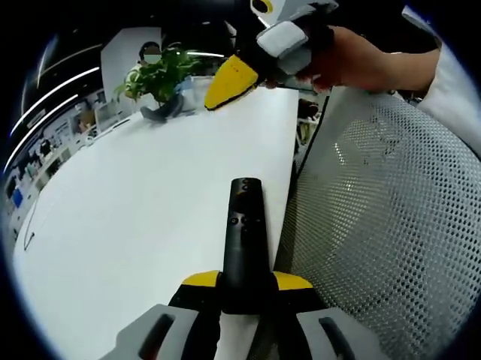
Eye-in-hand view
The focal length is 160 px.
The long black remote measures 3.4 centimeters across.
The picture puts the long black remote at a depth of 9.7 centimeters.
